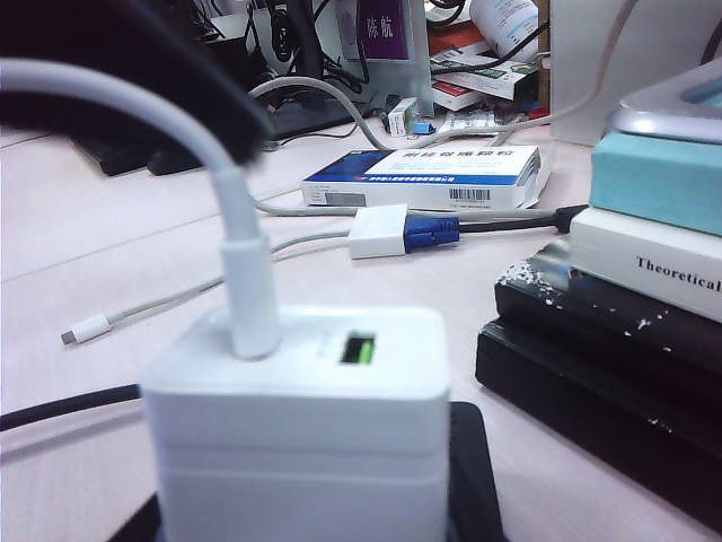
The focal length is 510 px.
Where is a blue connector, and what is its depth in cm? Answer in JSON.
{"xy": [422, 230], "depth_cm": 35.1}
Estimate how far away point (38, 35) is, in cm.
9.1
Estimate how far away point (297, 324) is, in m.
0.084
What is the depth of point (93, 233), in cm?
49.7
